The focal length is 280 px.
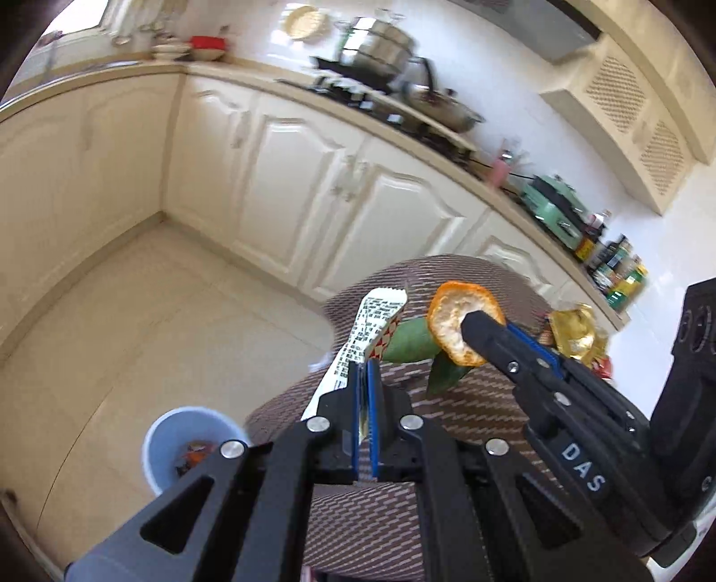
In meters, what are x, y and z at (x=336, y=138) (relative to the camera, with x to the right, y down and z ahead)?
(-0.071, -0.467, 0.705)

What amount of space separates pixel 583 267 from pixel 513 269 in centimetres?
51.7

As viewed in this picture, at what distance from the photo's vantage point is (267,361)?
915 millimetres

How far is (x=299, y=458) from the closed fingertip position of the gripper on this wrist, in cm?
7.0

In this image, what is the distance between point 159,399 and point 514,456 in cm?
90.8

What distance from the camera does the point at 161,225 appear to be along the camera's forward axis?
1.06 m

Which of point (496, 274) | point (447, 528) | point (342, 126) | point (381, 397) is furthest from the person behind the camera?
point (342, 126)

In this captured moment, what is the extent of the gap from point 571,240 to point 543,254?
20.6 cm

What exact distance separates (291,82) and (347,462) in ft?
3.34

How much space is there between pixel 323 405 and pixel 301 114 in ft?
2.77

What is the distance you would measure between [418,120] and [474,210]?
432 millimetres

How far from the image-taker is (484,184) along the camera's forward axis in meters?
0.71

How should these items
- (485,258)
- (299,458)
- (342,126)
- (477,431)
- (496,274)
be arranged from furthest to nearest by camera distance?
(485,258), (342,126), (496,274), (477,431), (299,458)

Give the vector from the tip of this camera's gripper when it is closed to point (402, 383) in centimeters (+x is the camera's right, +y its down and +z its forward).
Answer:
(3.5, 3.7, 9.7)

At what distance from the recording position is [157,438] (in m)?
0.41

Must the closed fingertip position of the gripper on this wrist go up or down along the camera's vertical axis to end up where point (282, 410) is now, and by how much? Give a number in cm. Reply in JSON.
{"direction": "down", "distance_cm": 12.8}

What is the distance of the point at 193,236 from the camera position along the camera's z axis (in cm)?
107.5

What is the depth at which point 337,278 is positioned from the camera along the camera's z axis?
3.302ft

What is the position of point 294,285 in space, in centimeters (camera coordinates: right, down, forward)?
(-26.4, -5.4, 108.1)

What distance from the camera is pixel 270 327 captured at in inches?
40.19

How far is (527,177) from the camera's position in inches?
40.88

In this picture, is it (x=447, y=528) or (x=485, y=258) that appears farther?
(x=485, y=258)

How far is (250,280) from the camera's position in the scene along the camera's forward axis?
1.12 meters

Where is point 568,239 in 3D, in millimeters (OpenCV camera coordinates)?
(759, -216, 780)

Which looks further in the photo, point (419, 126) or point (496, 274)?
point (419, 126)

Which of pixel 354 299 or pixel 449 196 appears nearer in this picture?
pixel 354 299

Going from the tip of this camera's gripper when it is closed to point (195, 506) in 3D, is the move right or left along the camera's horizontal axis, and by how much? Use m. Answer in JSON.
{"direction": "left", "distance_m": 0.042}
